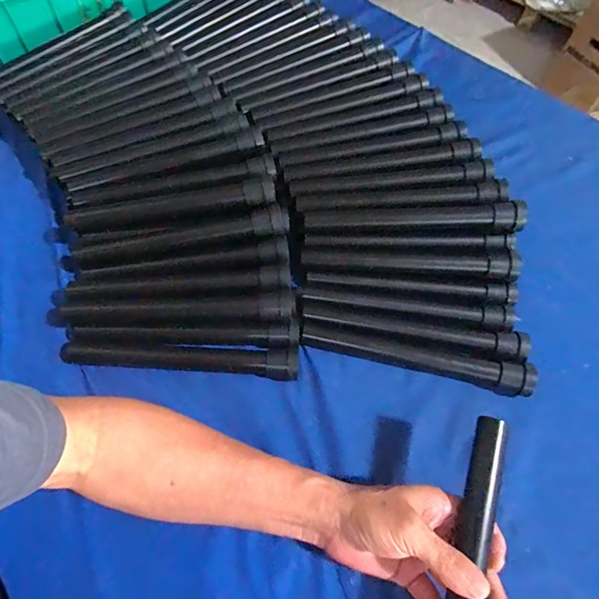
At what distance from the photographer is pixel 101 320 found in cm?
43.3

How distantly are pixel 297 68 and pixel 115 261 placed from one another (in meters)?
0.40

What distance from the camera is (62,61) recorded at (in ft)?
2.00

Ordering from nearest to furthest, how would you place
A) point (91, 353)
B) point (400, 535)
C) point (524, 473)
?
point (400, 535) → point (524, 473) → point (91, 353)

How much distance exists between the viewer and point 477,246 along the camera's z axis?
0.46 meters

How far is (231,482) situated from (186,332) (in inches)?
6.48

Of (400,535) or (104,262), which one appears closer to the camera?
(400,535)

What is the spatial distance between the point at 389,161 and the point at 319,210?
117 millimetres

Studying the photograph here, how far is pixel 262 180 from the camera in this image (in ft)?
1.54

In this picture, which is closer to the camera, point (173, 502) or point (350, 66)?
point (173, 502)

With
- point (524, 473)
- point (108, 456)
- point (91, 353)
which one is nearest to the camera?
point (108, 456)

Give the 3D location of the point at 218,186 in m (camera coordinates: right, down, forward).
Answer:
(-0.097, -0.135, 0.477)

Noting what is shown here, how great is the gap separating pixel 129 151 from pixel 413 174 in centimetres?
36.2

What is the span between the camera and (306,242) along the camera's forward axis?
47.9 centimetres

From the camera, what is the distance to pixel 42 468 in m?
0.28

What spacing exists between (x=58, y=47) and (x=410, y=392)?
722 mm

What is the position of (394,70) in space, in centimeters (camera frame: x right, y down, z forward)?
(13.8, -33.3, 58.1)

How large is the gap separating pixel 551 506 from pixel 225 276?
394 mm

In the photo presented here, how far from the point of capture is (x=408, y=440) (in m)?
0.40

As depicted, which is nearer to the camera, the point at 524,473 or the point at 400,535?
the point at 400,535

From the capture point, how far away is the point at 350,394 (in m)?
0.43

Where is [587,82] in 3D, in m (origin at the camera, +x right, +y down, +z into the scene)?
(1.149, -0.865, 1.593)

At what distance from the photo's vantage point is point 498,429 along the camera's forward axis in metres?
0.33
